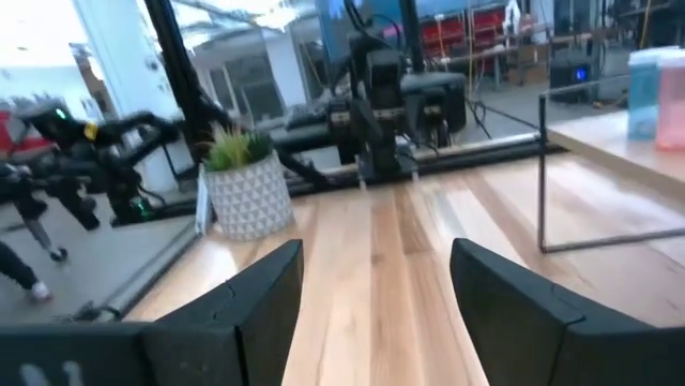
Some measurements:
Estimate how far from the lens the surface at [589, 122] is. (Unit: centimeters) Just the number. 32.6
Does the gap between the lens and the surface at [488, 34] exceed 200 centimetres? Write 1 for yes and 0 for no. 1
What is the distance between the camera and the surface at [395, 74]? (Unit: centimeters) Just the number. 52.7
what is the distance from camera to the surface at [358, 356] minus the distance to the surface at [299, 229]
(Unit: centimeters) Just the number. -28.2
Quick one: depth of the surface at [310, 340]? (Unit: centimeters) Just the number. 34.2
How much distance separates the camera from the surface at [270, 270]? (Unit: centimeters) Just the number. 8.1
